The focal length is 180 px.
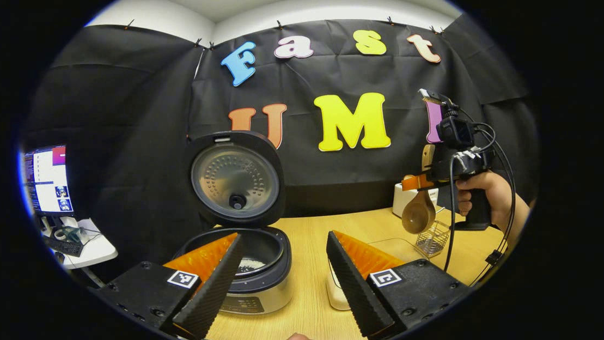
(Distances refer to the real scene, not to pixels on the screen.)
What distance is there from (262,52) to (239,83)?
0.252 m

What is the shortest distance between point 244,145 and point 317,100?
22.07 inches

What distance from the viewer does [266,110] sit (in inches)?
30.21

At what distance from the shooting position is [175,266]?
0.069 m

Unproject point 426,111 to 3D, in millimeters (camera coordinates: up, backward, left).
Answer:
(293, -609, -588)

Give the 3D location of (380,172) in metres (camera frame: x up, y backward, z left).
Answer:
(-0.018, -0.713, -0.349)

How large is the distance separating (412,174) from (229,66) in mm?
1170

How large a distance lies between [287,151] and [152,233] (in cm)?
86.0

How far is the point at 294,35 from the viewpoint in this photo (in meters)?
0.704

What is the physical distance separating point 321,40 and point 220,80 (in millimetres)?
631

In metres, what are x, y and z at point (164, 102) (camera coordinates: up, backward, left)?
(0.412, -0.642, 0.738)

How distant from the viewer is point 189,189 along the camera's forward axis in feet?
1.042

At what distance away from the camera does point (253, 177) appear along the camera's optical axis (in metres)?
0.333

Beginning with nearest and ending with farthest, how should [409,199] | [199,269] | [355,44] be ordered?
[199,269] < [409,199] < [355,44]

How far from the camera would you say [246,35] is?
2.412 ft

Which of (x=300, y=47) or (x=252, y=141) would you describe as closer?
(x=252, y=141)

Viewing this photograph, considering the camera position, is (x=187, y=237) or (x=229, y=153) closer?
(x=229, y=153)

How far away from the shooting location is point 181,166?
76.3 cm

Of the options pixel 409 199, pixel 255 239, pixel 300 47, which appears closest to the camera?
pixel 255 239

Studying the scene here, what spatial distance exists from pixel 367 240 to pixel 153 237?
3.223ft

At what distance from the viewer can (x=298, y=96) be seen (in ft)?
2.453

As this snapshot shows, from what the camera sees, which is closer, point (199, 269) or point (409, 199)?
point (199, 269)

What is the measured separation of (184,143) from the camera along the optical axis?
0.778 metres
